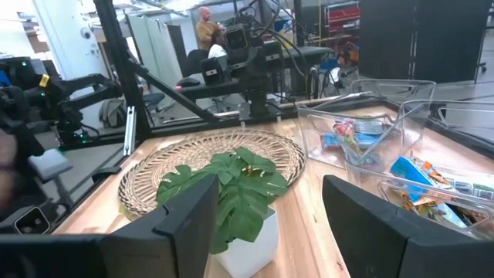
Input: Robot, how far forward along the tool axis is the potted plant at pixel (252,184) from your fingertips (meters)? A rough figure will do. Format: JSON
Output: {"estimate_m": 0.11}
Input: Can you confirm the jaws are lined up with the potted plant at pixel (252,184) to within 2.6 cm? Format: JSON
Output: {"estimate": false}
